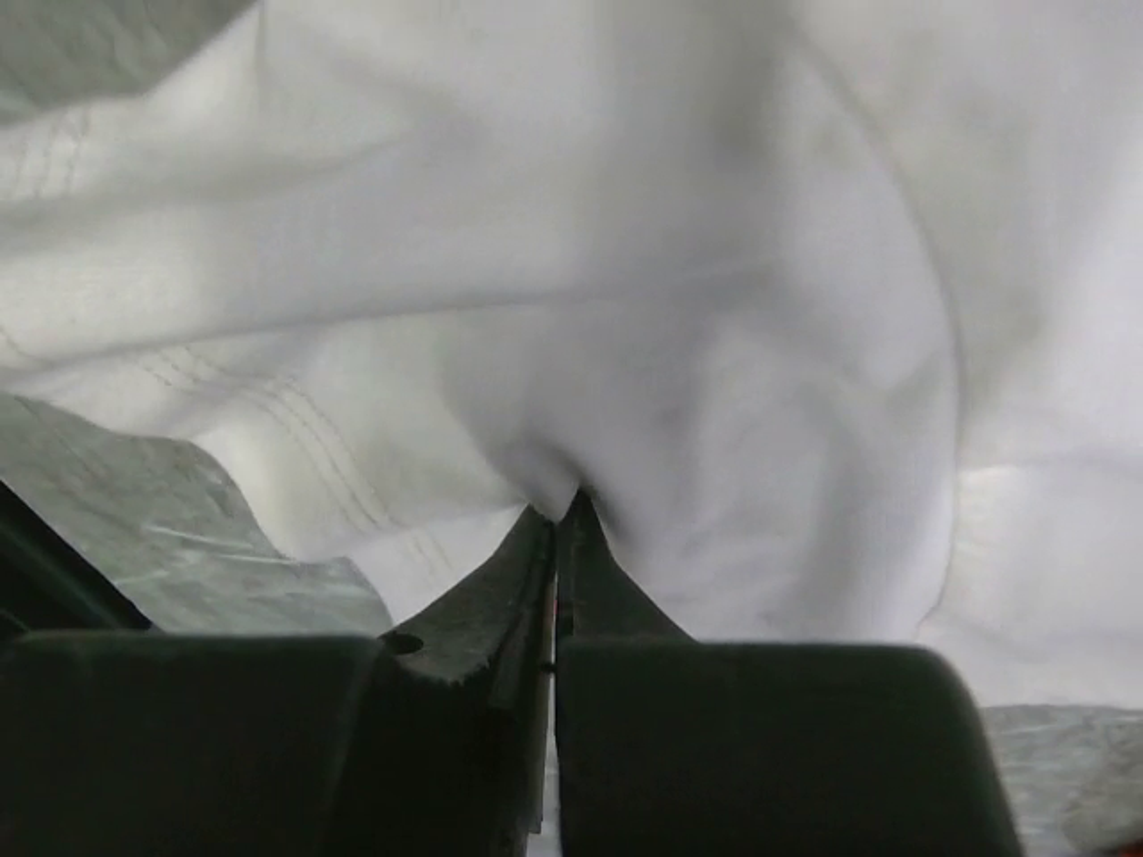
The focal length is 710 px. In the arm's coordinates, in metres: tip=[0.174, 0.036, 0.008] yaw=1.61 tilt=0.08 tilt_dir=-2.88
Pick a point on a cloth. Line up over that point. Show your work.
Cloth: pixel (772, 272)
Spot straight below the gripper: (560, 508)
Offset right in the image ≈ 0.034 m
Offset up in the image ≈ 0.060 m
Image right, in the arm's axes = (cos(yaw), sin(yaw)) = (cos(1.61), sin(1.61)) = (-0.039, 0.999)
Image up, in the arm's axes = (-sin(yaw), cos(yaw)) = (-0.999, -0.039)
Move = offset right × image right + offset up × image up = 0.034 × (-0.039, 0.999) + 0.060 × (-0.999, -0.039) = (-0.061, 0.032) m
Target = tip + move = (0.174, 0.036) + (-0.061, 0.032) = (0.113, 0.068) m
Length of the move = √((-0.061)² + 0.032²) = 0.069 m
Lined up to begin with (within 0.02 m)? 0.069 ≥ 0.02, so no
